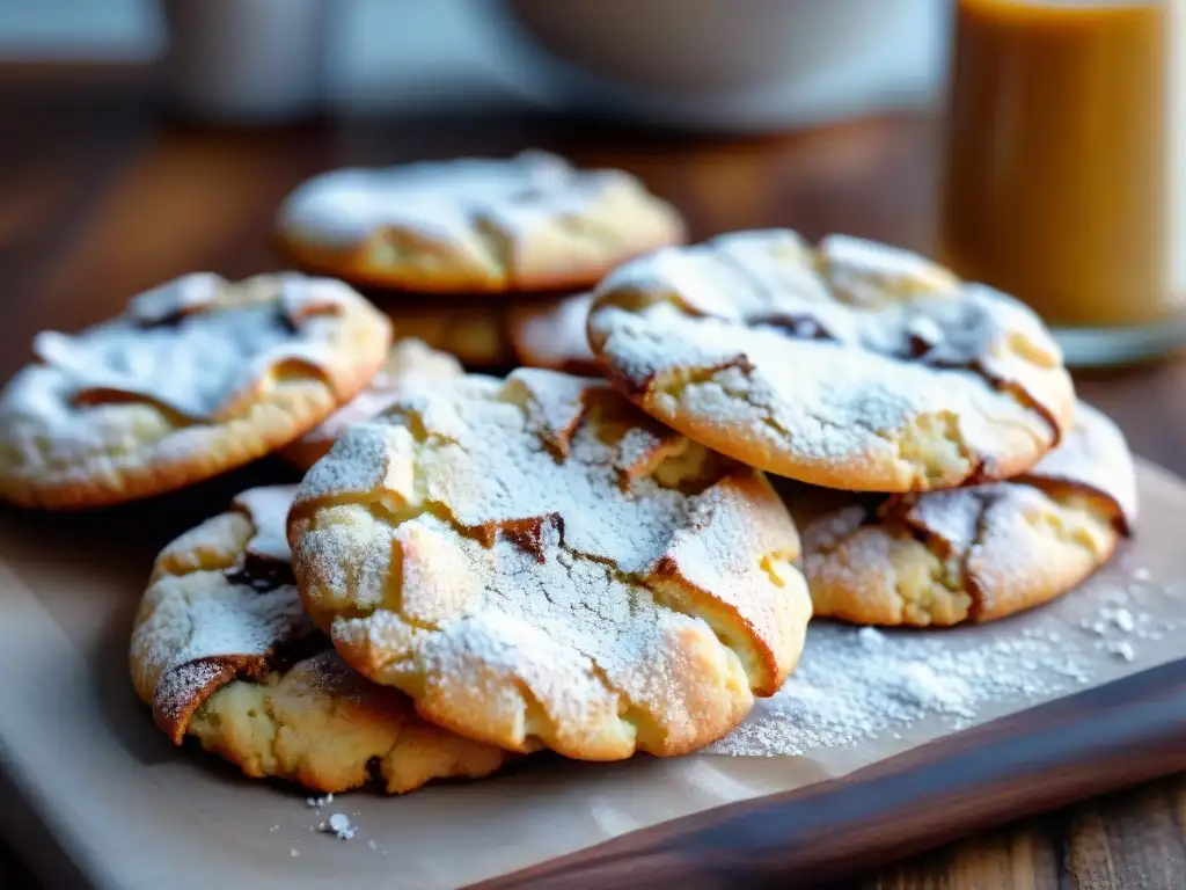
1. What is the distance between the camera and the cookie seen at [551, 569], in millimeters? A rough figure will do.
The camera is 322 millimeters from the cookie seen at [551, 569].
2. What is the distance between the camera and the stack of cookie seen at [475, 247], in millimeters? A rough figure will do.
The camera is 420 millimeters from the stack of cookie seen at [475, 247].
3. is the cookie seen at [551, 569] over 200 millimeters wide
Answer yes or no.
no
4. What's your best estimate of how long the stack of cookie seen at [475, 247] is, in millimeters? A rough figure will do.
That's around 80 millimeters.
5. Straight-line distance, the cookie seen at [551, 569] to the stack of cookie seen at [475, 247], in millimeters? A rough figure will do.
Somewhere around 114 millimeters.
